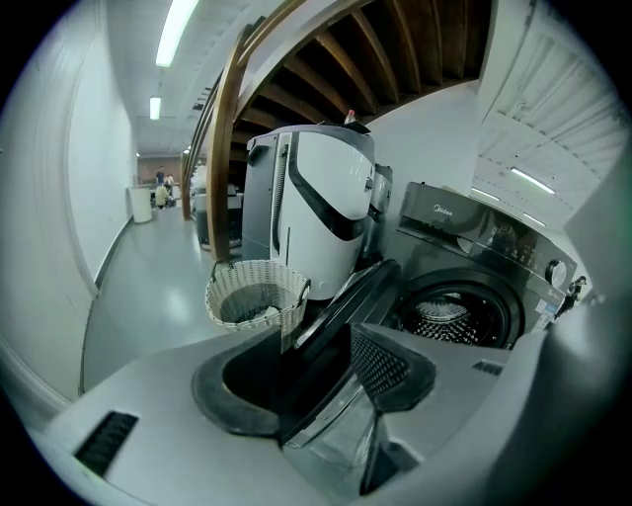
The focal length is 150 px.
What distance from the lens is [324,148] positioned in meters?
0.52

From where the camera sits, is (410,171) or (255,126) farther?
(410,171)

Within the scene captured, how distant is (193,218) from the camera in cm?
234.1

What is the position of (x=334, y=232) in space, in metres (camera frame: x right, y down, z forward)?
(0.073, -0.084, 0.624)

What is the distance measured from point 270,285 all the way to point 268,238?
0.819 ft

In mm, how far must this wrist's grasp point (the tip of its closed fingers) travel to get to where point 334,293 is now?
664

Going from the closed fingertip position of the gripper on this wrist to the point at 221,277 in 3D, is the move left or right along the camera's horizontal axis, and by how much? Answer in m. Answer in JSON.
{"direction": "left", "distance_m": 0.416}

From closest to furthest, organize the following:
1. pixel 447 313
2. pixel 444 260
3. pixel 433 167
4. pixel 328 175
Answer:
1. pixel 444 260
2. pixel 328 175
3. pixel 447 313
4. pixel 433 167

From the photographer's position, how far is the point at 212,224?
112.4 centimetres

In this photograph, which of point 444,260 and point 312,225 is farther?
point 312,225

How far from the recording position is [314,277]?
2.286ft

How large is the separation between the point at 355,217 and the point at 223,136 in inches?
47.92

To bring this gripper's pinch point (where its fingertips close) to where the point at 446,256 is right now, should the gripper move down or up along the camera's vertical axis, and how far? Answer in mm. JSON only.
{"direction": "up", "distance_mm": 44}

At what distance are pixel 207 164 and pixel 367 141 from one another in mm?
1205

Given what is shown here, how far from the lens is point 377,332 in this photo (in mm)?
75

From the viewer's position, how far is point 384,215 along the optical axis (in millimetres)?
1313

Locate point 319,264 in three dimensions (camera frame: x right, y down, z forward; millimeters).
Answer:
(11, 54, 672)

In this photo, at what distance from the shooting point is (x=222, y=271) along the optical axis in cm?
57.8

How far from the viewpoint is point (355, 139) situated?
0.53 meters

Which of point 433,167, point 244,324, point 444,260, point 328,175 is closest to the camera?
point 444,260

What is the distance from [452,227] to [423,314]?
610 mm

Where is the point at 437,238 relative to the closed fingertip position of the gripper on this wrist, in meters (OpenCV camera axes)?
(0.288, -0.087, 0.197)

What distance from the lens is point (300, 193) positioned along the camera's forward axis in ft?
1.96

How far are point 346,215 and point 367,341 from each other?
1.954 feet

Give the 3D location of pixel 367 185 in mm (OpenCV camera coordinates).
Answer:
(253, -336, 687)

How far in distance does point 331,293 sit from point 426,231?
0.53 m

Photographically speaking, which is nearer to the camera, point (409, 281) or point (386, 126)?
point (409, 281)
